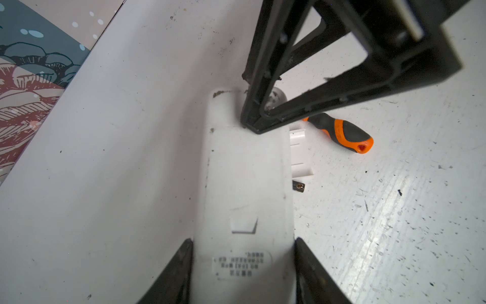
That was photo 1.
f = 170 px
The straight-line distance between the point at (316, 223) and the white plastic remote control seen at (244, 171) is fifteen centimetres.
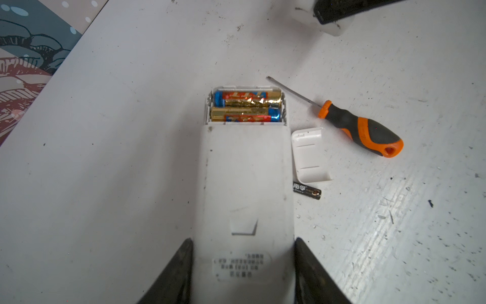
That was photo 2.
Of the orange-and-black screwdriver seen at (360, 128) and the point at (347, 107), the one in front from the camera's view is the orange-and-black screwdriver seen at (360, 128).
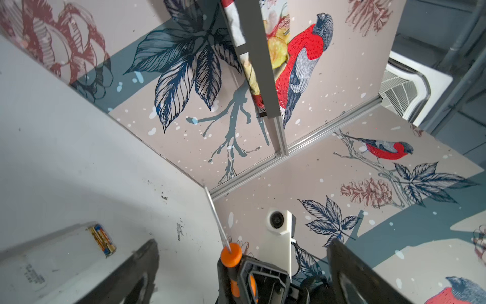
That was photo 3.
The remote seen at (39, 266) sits eighteen centimetres from the camera.
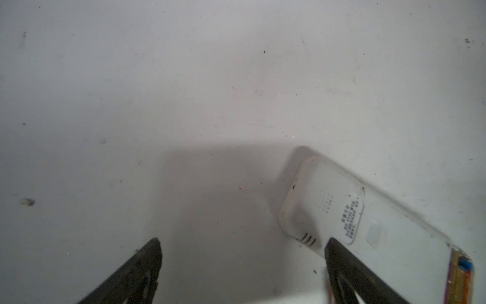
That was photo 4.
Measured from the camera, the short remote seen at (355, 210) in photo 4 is eleven centimetres away.
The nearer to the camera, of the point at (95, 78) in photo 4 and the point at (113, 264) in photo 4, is the point at (113, 264) in photo 4.
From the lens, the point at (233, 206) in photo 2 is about nine centimetres away.
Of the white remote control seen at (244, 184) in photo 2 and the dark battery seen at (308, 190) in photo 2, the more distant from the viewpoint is the dark battery.
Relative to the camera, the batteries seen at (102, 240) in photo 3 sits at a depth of twenty-five centimetres.
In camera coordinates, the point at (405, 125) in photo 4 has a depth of fifteen centimetres.
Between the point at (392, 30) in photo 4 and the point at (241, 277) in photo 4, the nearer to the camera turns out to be the point at (241, 277) in photo 4.
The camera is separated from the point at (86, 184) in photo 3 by twenty-eight centimetres.
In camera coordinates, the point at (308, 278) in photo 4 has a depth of eleven centimetres.
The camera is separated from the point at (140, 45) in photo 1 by thirty centimetres.
